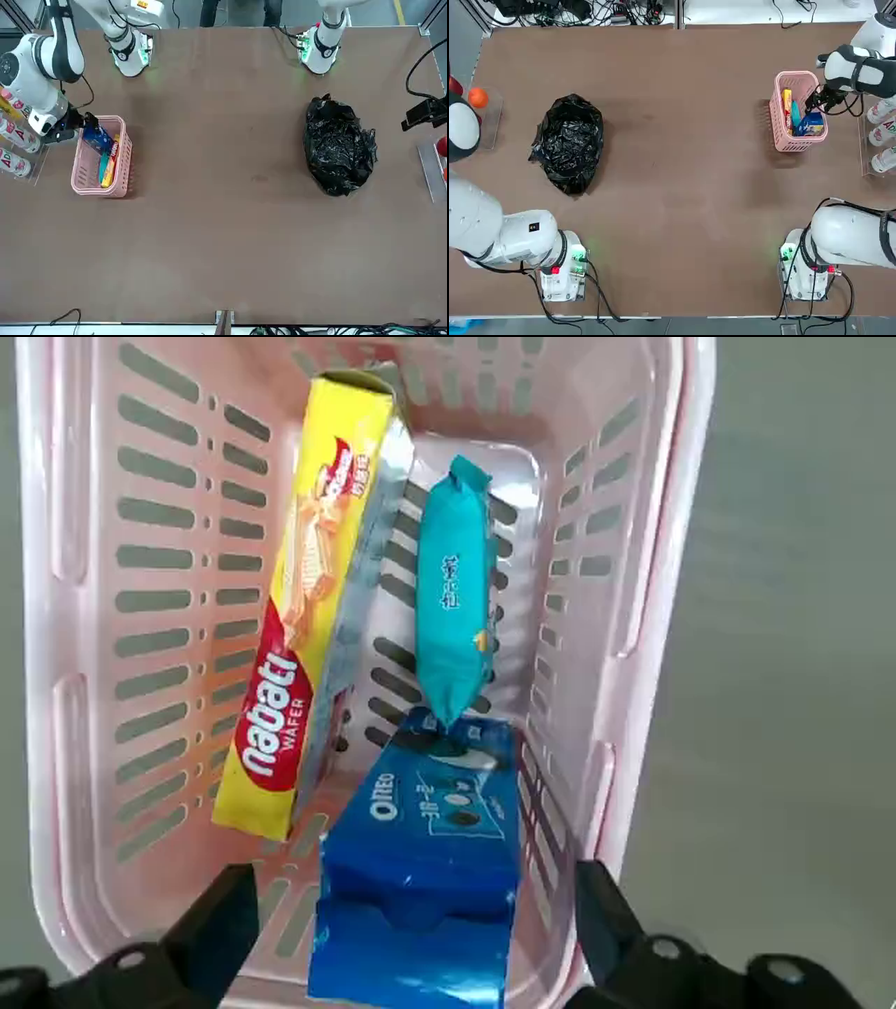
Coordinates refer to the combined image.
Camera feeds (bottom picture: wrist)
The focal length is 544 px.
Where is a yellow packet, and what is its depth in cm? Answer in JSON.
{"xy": [300, 682], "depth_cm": 22.7}
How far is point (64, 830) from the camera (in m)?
0.19
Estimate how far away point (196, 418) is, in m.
0.22
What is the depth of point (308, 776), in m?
0.26
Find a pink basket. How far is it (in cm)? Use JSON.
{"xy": [83, 618], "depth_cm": 18.2}
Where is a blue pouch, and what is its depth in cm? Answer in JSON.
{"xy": [420, 899], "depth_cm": 15.6}
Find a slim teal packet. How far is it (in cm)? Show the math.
Pixel: (458, 610)
Endpoints: (450, 725), (458, 456)
Size in the image = √((458 − 450)² + (725 − 456)²) = 269 px
Physical size ≈ 13.1 cm
Depth = focal length × physical size ÷ size in the image = 544 × 13.1 ÷ 269 = 26.5 cm
